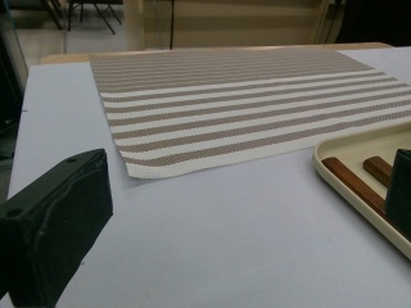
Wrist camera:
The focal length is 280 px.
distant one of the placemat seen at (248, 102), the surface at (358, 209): The placemat seen at (248, 102)
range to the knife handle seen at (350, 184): 20 centimetres
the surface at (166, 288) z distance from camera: 15 centimetres
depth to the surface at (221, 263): 16 centimetres
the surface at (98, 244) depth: 17 centimetres
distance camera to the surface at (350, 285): 15 centimetres
